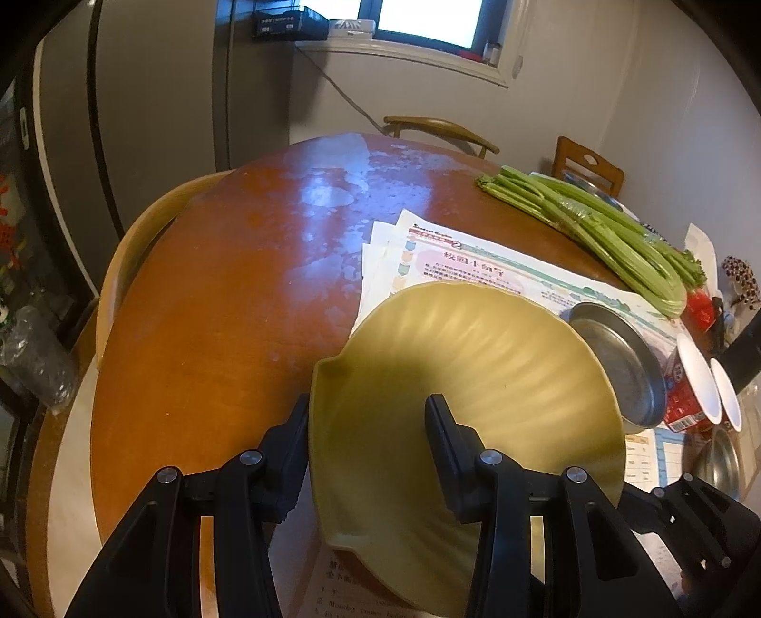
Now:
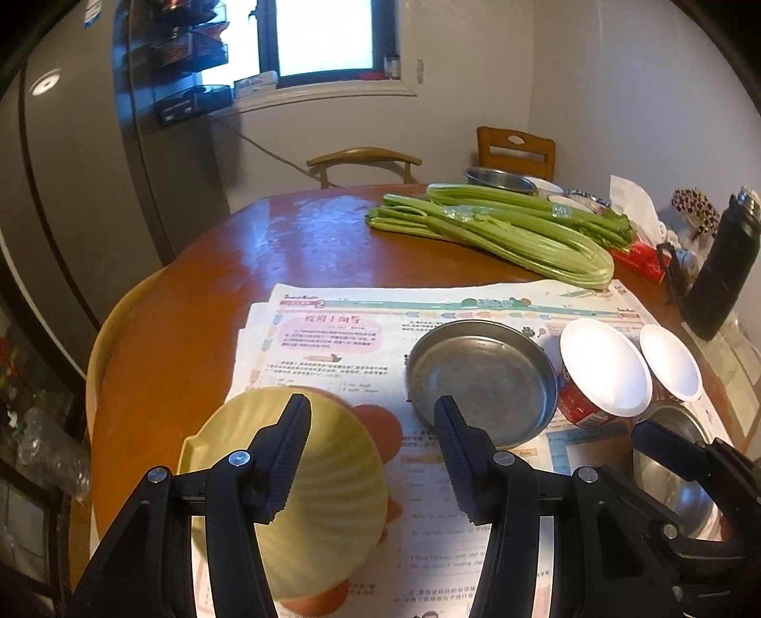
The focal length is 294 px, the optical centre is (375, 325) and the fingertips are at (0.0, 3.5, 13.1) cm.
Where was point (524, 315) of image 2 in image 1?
[628, 319]
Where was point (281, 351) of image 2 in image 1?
[424, 281]
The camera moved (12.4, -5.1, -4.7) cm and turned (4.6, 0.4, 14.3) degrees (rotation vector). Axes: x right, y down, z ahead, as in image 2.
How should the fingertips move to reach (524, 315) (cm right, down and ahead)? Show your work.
Match in image 1: (628, 319)
Lens distortion: too large to triangulate
Depth ≈ 31.1 cm
Right of the camera ≈ 17.4 cm
Down from the camera ≈ -1.1 cm
Offset = (right, down, depth) − fingertips = (17.4, -1.1, 31.1) − (0.0, 3.5, 13.1) = (17.4, -4.6, 18.0) cm
Would the fingertips close on that exact spot? no
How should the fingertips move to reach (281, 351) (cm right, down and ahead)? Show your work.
Match in image 1: (424, 281)
Lens distortion: small
Corrected for the turn = (424, 281) rotated by (-4.6, -0.4, -14.3) degrees = (412, 294)
Parallax in x = 412 − 281 = 131 px
Pixels from centre = 412 − 375 = 37 px
Depth = (focal length × move right − pixels from centre × move ahead) / parallax = (294 × 12.4 − 37 × (-4.7)) / 131 = (3645.6 − (-173.9)) / 131 = 3819.5 / 131 = 29.2 cm
Right of the camera ≈ -9.7 cm
Down from the camera ≈ 2.7 cm
Offset = (right, down, depth) − fingertips = (-9.7, 2.7, 29.2) − (0.0, 3.5, 13.1) = (-9.7, -0.8, 16.1) cm
Would the fingertips close on that exact spot? no
